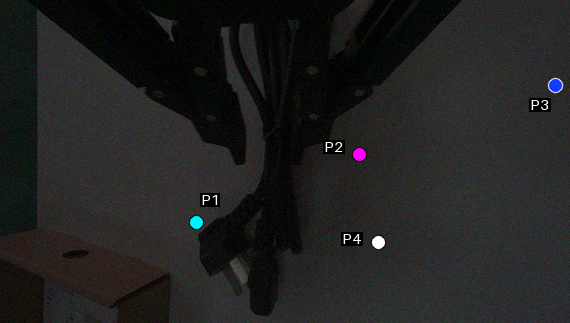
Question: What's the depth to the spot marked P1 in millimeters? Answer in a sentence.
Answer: It's about 241 mm away.

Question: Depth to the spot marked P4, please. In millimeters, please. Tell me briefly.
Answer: Approximately 189 mm.

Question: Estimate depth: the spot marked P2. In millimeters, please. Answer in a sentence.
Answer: The depth is 189 mm.

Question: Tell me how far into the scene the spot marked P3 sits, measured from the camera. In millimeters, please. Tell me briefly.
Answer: About 145 mm from the camera.

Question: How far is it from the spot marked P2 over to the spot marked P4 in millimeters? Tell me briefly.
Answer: Just about 58 mm.

